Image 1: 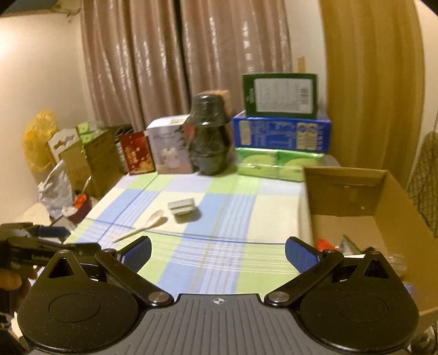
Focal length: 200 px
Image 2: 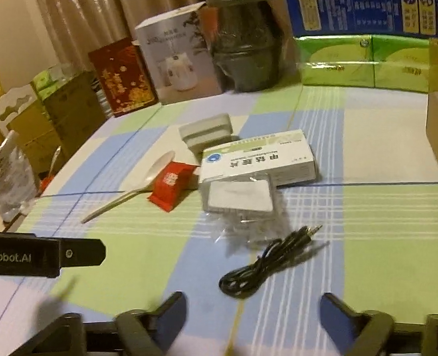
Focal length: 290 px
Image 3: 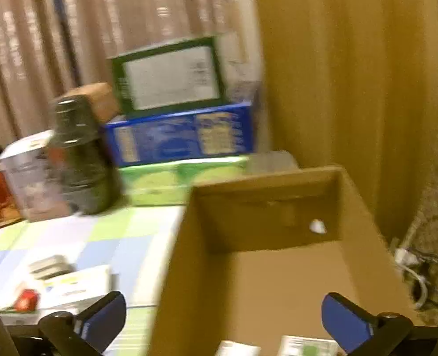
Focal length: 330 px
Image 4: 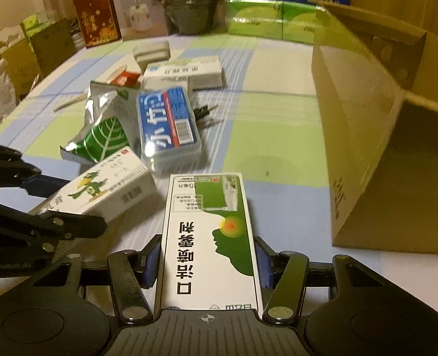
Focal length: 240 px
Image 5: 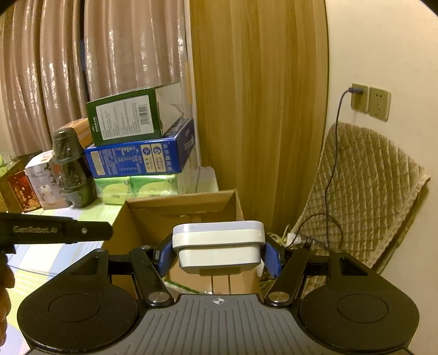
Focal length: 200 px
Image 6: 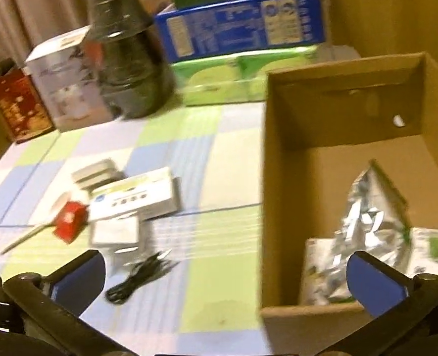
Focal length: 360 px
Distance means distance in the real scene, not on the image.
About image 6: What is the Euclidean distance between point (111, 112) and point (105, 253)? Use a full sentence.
The real-world distance between point (111, 112) and point (105, 253) is approximately 36.1 cm.
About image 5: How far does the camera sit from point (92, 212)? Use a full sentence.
The range from the camera to point (92, 212) is 54.3 cm.
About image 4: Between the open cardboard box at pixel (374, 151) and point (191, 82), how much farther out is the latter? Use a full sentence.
The additional distance from the camera to point (191, 82), beyond the open cardboard box at pixel (374, 151), is 22.8 cm.
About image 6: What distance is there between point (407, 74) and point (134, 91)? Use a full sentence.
The estimated distance from point (134, 91) to point (407, 74) is 46.7 cm.
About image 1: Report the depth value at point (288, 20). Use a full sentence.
The distance from the camera to point (288, 20) is 99.7 cm.
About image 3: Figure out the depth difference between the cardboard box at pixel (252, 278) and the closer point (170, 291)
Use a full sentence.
From the camera, the cardboard box at pixel (252, 278) is more distant than point (170, 291) by 14.1 cm.
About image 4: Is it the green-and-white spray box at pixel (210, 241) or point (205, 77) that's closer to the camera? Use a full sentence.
Out of the green-and-white spray box at pixel (210, 241) and point (205, 77), closest to the camera is the green-and-white spray box at pixel (210, 241).
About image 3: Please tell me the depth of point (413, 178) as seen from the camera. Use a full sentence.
Point (413, 178) appears at a camera distance of 86.7 cm.
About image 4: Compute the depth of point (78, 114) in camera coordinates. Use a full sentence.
The z-distance from the camera to point (78, 114) is 33.8 cm.
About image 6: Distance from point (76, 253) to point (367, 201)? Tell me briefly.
Straight-line distance, point (367, 201) to point (76, 253): 37.0 cm.
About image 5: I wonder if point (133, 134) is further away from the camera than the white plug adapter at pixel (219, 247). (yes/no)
Yes
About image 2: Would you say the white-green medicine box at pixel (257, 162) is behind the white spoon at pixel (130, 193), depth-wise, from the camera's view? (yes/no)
No
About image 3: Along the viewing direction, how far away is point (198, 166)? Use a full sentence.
The photo places point (198, 166) at a depth of 61.4 cm.
